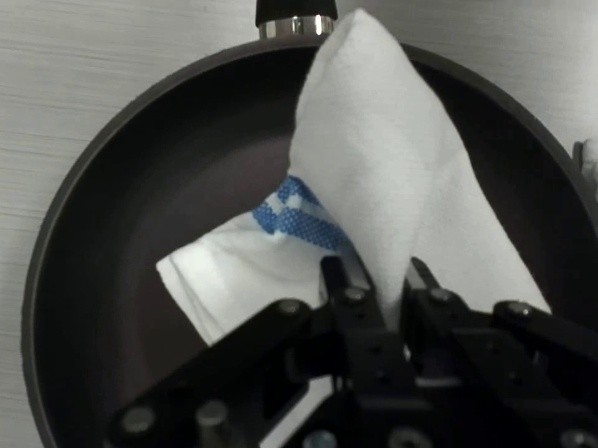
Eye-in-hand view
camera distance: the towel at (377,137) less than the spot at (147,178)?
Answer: Yes.
